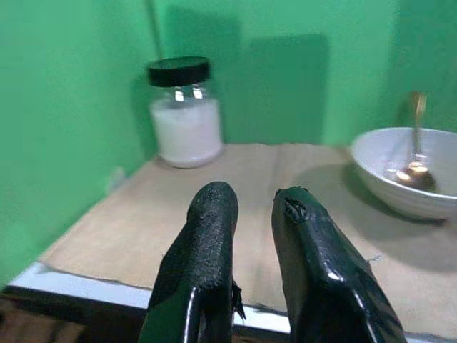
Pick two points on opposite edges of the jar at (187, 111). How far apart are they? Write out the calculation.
Physical span ≈ 10.5 cm
Edge pixels: (151, 116), (219, 108)
Apparent span = √((219 − 151)² + (116 − 108)²) = 68 px
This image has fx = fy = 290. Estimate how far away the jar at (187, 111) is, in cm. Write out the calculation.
Depth = focal length × physical span / apparent span = 290 × 10.5 / 68 = 44.8 cm
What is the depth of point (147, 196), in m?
0.40
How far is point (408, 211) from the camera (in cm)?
30.4
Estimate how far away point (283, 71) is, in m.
0.46
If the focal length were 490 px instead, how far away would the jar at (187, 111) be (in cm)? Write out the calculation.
Depth = focal length × physical span / apparent span = 490 × 10.5 / 68 = 75.7 cm
